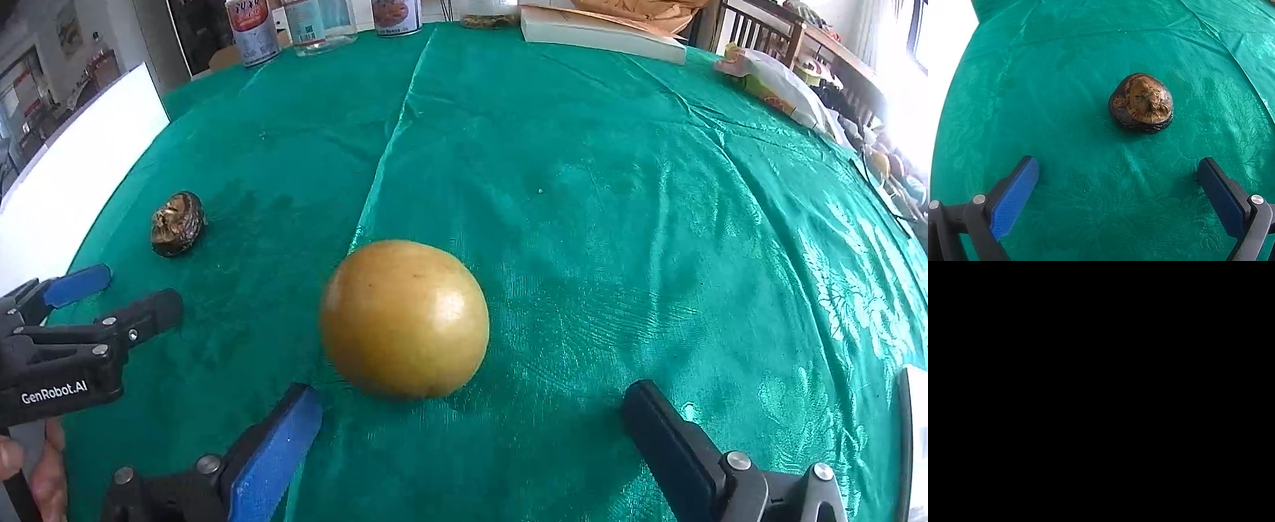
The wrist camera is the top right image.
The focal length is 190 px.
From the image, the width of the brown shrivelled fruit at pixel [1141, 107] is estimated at 4.1 cm.
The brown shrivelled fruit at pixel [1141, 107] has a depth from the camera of 11.2 cm.
